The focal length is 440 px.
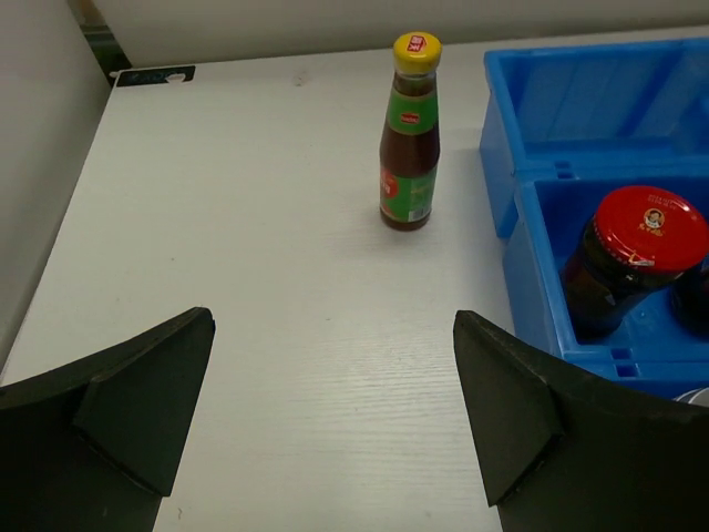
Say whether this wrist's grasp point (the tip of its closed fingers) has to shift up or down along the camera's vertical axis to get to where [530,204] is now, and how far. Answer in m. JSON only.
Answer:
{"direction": "up", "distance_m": 0.065}

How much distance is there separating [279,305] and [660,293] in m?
0.351

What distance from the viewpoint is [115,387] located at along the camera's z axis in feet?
0.293

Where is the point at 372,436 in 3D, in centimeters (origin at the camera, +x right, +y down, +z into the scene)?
(2.2, 13.4, 35.2)

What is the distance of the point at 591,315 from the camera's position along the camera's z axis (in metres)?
0.326

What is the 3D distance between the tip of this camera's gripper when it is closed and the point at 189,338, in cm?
4.6

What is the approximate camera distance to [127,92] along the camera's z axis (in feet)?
1.949

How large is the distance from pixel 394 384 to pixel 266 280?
15.9 centimetres

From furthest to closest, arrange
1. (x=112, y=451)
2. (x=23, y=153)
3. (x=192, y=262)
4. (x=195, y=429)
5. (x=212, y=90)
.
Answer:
1. (x=212, y=90)
2. (x=23, y=153)
3. (x=192, y=262)
4. (x=195, y=429)
5. (x=112, y=451)

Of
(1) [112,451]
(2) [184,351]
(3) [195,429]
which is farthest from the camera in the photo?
(3) [195,429]

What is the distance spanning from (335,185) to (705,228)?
32.7 cm

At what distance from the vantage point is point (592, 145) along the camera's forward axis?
0.482 m

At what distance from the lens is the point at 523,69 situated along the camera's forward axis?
41.3 centimetres

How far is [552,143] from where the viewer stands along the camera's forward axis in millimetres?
486

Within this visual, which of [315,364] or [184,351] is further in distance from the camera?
[315,364]

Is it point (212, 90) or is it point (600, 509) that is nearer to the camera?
point (600, 509)

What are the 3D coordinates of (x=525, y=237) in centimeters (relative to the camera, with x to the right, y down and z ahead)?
(13.8, -2.5, 33.3)

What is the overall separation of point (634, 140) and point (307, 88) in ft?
1.292

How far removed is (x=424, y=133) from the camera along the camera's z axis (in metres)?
0.341

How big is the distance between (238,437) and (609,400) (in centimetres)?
33.7

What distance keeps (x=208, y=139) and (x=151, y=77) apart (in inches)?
6.59

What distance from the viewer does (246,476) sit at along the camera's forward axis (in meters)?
0.343

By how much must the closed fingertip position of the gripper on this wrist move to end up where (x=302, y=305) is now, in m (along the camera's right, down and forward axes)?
(-0.036, 0.017, 0.264)

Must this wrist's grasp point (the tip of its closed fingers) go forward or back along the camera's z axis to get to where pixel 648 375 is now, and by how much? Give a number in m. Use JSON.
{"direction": "forward", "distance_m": 0.102}

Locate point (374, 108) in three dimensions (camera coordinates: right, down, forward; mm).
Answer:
(36, -202, 541)

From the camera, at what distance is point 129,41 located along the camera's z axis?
611 mm
